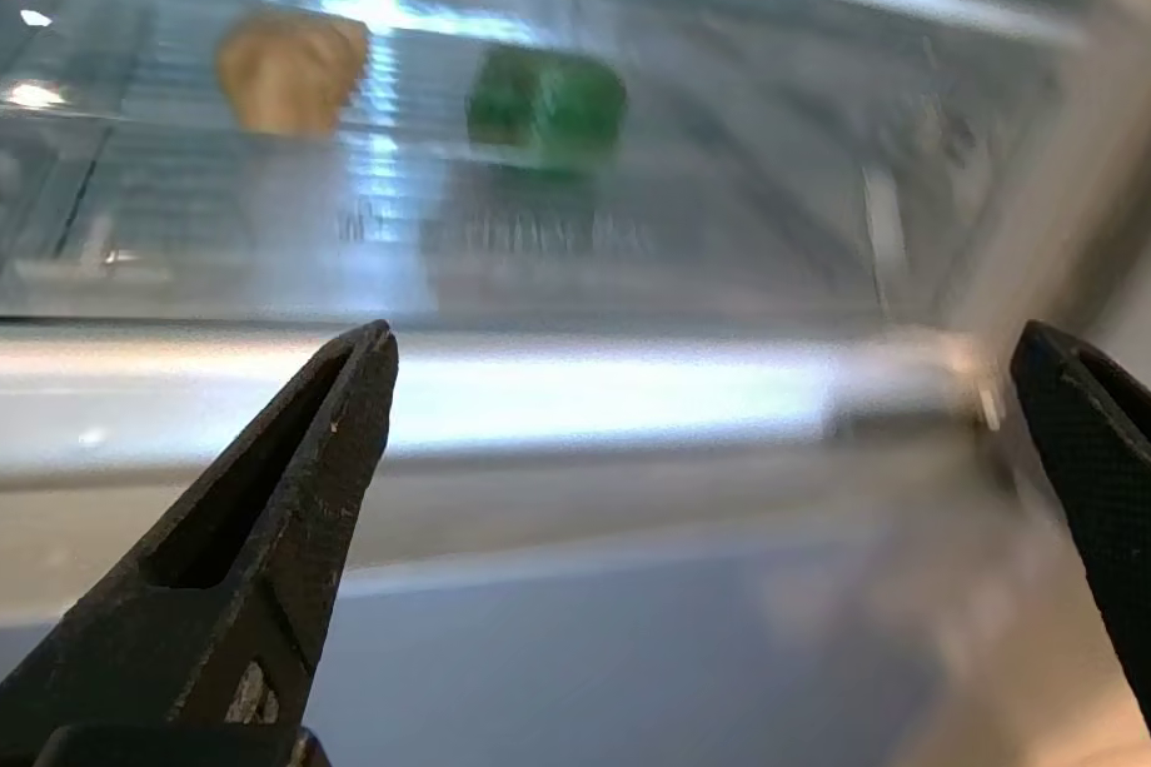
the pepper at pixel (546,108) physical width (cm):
5.7
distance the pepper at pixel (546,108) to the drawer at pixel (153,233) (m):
0.143
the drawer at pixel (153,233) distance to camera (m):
0.276
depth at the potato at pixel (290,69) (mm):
261
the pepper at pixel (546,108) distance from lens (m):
0.296
